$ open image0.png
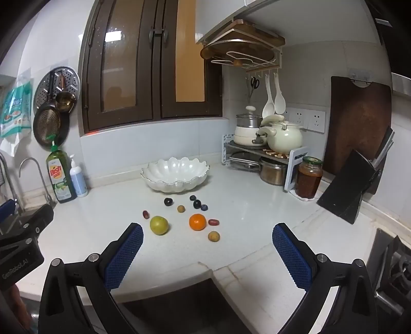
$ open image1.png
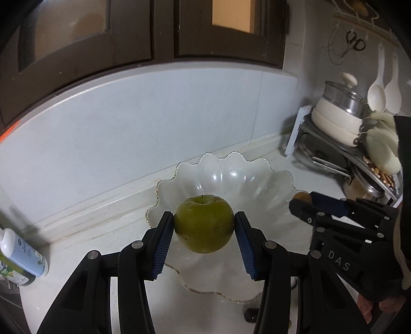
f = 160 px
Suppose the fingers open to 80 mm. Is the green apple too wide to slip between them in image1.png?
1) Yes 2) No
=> 2
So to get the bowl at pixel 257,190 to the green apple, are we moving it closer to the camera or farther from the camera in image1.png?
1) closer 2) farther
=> 1
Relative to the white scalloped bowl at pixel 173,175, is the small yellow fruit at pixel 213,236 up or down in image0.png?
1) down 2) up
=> 1
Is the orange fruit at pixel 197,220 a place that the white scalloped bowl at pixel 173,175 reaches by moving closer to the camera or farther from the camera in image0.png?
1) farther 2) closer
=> 2
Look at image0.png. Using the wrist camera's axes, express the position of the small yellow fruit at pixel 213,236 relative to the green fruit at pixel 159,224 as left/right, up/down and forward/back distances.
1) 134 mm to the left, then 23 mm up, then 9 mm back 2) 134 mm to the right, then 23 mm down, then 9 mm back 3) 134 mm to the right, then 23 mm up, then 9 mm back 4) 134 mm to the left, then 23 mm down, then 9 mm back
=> 2
